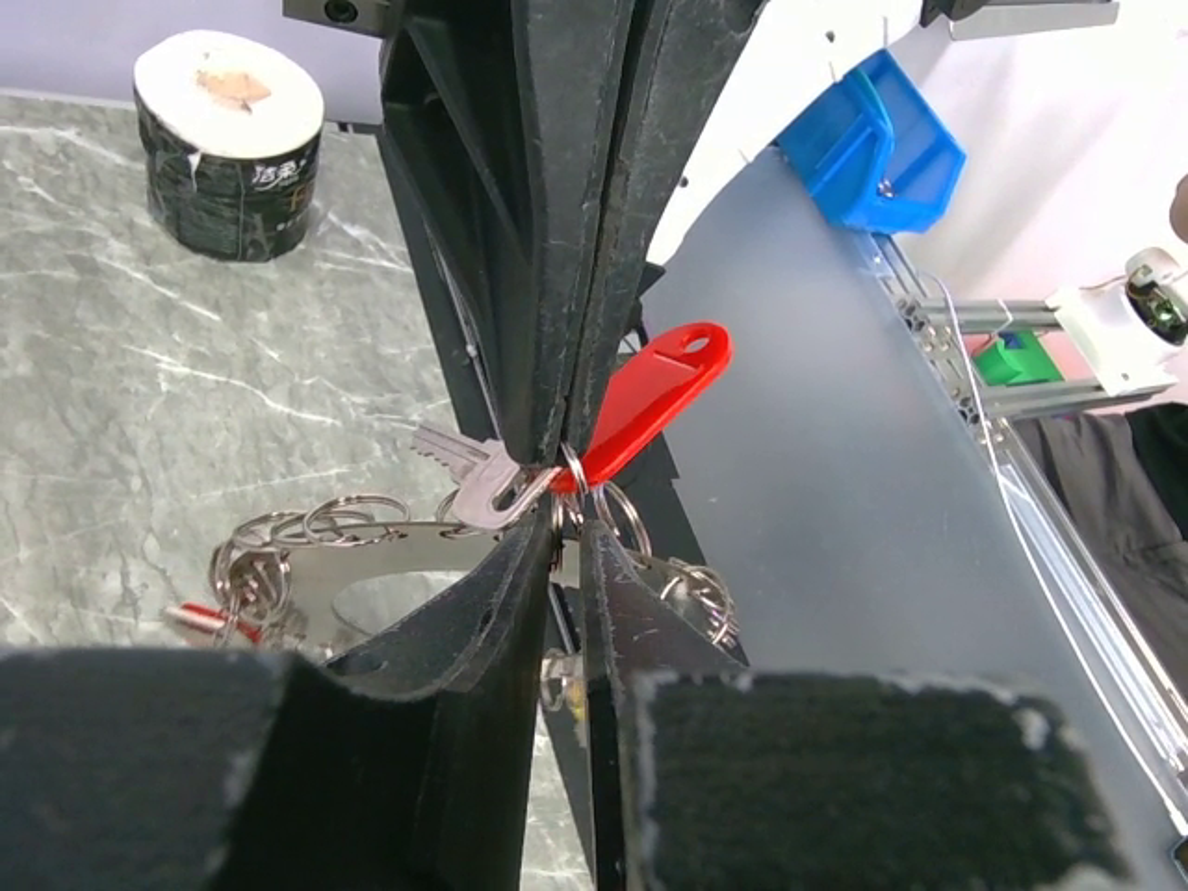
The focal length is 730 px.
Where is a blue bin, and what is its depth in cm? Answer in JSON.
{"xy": [873, 153], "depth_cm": 76.4}
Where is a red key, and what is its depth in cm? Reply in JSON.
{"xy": [674, 370], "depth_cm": 14.6}
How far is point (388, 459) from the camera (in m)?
0.468
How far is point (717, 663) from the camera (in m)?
0.080
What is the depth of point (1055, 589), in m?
0.679
